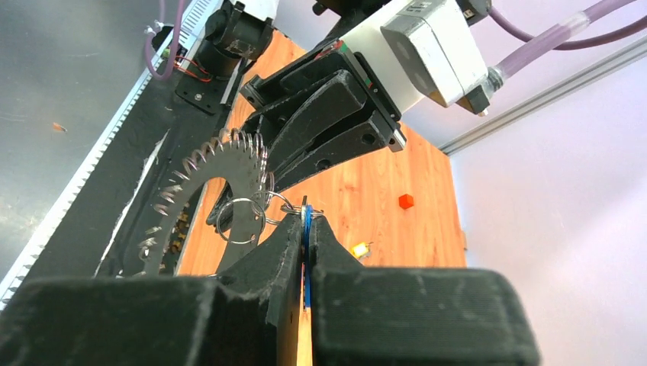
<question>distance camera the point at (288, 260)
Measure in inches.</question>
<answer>It's about 3.6 inches away.</answer>
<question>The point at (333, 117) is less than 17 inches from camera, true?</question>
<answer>yes</answer>
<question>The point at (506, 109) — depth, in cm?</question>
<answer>Depth: 95.3 centimeters.</answer>
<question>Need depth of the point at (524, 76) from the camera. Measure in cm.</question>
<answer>The camera is 86.3 centimeters from the point at (524, 76).</answer>
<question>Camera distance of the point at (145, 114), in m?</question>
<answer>0.463 meters.</answer>
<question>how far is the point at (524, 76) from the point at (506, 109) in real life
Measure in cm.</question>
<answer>Just about 11.3 centimeters.</answer>
